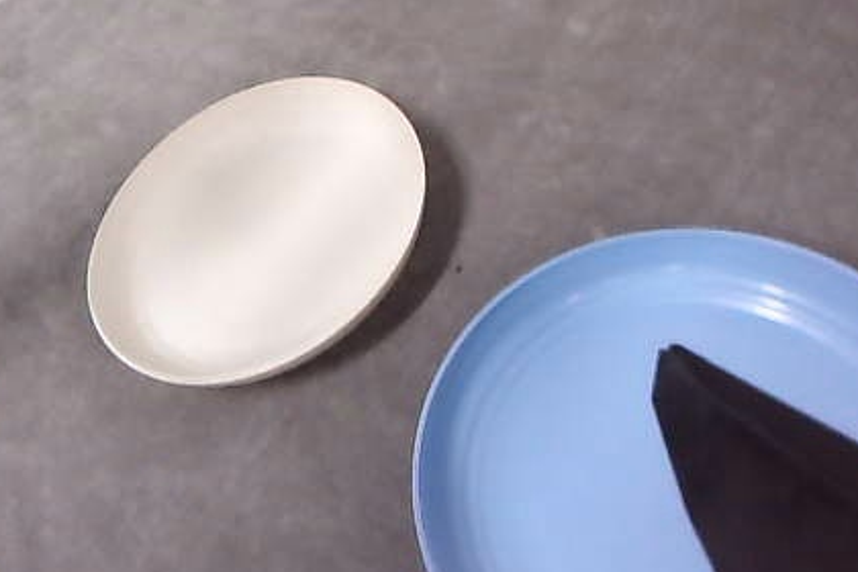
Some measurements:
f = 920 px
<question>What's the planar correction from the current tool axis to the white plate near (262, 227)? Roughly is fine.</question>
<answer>You'd move 3 centimeters left and 15 centimeters down.</answer>
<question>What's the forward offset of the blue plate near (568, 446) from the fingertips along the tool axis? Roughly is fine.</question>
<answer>The blue plate near (568, 446) is 20 centimeters ahead.</answer>
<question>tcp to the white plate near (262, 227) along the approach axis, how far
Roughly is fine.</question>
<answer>That'd be 35 centimeters.</answer>
